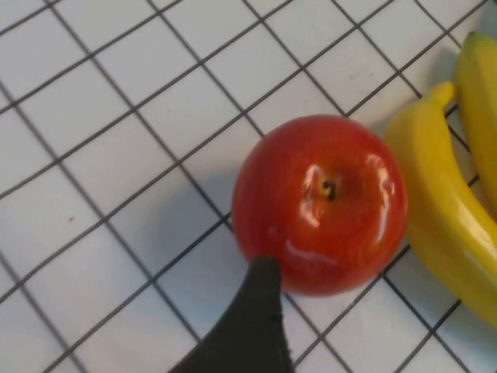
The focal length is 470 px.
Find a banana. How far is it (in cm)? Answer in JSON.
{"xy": [451, 231], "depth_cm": 21.7}
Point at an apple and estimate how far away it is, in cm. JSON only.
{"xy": [320, 200], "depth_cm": 17.7}
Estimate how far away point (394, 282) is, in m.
0.250
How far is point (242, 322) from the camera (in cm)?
7.9
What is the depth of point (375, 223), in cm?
17.6
